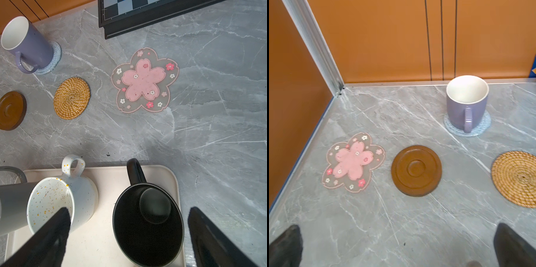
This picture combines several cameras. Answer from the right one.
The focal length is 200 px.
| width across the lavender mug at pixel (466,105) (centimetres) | 8.2 |
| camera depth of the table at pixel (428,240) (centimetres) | 34.2 |
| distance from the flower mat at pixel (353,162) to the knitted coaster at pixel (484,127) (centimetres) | 31.7 |
